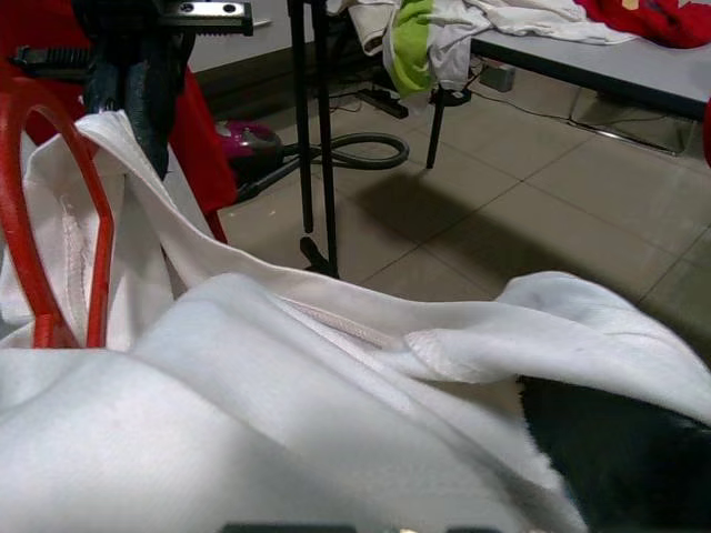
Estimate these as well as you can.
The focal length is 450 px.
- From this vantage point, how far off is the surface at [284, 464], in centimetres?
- It's 7.5 centimetres away.
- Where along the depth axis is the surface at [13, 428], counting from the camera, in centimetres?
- Close to 6.5 centimetres.
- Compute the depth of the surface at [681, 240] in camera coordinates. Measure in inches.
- Roughly 54.3 inches from the viewpoint.
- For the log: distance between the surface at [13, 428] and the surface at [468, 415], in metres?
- Somewhere around 0.074 metres.
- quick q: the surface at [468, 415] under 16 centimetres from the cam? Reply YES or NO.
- YES.
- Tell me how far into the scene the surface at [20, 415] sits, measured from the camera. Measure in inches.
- Approximately 2.6 inches.
